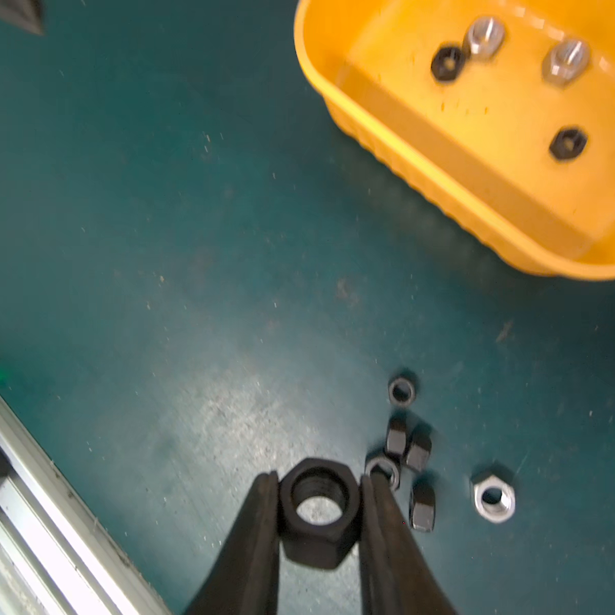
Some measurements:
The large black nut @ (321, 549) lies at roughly 7.9 centimetres from the camera.
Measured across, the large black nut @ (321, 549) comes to 1.8 centimetres.
